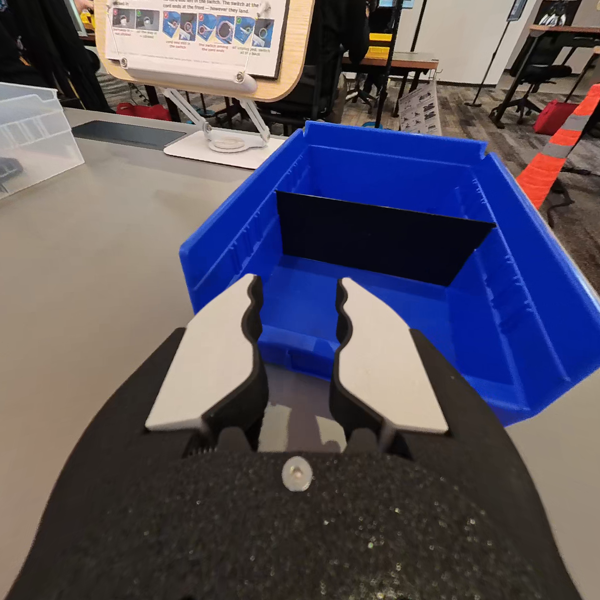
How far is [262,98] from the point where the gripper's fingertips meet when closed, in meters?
0.36

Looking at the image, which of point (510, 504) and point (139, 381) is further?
point (139, 381)

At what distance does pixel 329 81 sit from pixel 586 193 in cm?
218.2

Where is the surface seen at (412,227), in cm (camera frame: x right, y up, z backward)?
(10.3, 6.6, -22.9)

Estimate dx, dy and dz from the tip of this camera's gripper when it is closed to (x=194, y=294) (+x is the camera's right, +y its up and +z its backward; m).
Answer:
(-0.065, -0.007, -0.013)

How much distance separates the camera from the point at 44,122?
380 millimetres

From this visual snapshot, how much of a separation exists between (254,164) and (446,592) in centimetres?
53.2

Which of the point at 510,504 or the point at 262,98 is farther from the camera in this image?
the point at 262,98

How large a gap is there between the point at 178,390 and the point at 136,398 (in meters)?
0.01

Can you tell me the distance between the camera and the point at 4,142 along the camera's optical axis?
346 mm

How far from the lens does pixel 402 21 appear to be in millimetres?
4145

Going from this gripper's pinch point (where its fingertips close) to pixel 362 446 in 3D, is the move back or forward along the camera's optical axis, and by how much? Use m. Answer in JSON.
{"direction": "back", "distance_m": 0.086}

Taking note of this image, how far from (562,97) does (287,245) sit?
583.3cm

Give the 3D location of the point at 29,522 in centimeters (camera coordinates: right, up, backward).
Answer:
(-14.9, -12.3, -13.9)

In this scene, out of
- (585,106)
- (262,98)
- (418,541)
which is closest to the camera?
(418,541)

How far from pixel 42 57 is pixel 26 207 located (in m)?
1.33

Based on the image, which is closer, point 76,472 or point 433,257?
point 76,472

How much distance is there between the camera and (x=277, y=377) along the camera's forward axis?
0.20 meters

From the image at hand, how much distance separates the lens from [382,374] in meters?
0.07

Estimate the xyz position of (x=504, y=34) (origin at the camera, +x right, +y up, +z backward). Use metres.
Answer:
(2.960, 3.848, -3.649)

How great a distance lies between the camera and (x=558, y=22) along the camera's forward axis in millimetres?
2766

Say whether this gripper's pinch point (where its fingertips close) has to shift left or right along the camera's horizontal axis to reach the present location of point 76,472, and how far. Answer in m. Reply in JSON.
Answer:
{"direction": "left", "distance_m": 0.046}

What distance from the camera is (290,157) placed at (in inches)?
10.77

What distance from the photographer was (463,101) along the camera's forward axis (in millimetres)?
4095

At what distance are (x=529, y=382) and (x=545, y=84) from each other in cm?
667.0

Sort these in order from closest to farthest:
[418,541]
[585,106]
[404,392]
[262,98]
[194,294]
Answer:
[418,541], [404,392], [194,294], [262,98], [585,106]

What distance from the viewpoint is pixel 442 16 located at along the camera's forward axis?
4.09m
